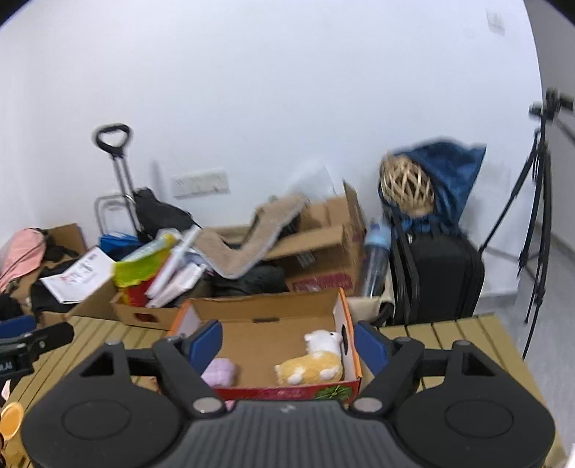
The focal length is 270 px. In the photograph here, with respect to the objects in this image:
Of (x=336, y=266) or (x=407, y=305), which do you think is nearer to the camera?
(x=407, y=305)

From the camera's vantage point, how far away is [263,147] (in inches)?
38.90

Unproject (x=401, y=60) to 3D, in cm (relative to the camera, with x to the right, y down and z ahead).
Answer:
(40.4, -63.8, 78.1)

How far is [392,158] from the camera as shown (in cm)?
83.9

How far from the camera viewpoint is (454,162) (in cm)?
72.8

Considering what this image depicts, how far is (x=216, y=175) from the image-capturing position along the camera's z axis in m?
1.05

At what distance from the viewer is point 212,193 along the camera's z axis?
108.7 cm

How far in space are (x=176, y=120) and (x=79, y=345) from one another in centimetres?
87.9

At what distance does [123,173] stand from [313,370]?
1.13 meters

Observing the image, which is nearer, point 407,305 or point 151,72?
point 407,305

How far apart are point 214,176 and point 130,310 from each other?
2.126ft

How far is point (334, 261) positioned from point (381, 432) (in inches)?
25.39

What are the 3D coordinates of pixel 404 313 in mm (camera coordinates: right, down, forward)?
(241, 158, 510)

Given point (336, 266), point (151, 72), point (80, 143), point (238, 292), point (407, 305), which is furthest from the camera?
point (80, 143)

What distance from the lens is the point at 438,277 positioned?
0.65m

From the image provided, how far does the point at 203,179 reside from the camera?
3.501 feet

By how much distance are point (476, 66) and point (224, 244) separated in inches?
44.48

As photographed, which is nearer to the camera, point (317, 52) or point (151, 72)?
point (317, 52)

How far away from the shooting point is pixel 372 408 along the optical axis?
0.05 metres

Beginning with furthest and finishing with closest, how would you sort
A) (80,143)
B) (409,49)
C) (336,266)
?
1. (80,143)
2. (409,49)
3. (336,266)

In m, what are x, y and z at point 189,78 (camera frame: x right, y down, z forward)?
(-0.379, -0.620, 0.901)

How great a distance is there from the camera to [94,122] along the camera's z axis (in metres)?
0.99

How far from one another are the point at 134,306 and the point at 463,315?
2.988ft
